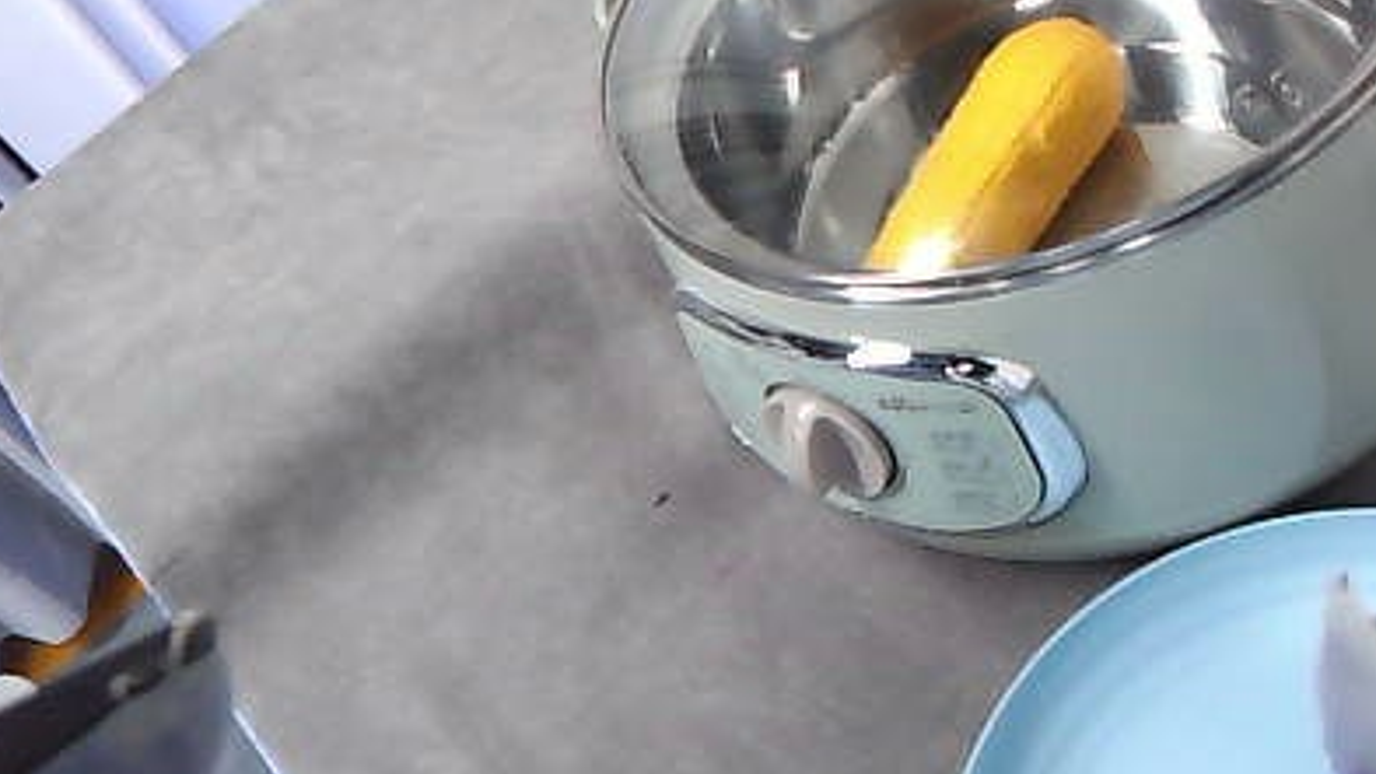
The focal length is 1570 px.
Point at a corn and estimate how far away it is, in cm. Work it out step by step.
Position in the image: (1034, 113)
Edges: (946, 125), (1064, 200)
Apparent span = √((1064 - 946)² + (200 - 125)²) = 140 px
Actual span ≈ 4.2 cm
Depth = focal length · actual span / apparent span = 1570 · 4.2 / 140 = 47.1 cm
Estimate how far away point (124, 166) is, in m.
0.819
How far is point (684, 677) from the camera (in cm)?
49.1
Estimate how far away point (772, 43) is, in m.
0.508
